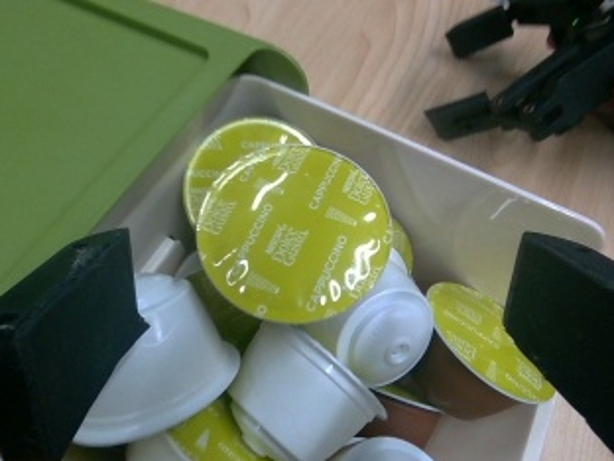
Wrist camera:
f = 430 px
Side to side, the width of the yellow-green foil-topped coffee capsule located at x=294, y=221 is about 5 centimeters.
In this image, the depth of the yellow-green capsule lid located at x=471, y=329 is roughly 15 centimeters.
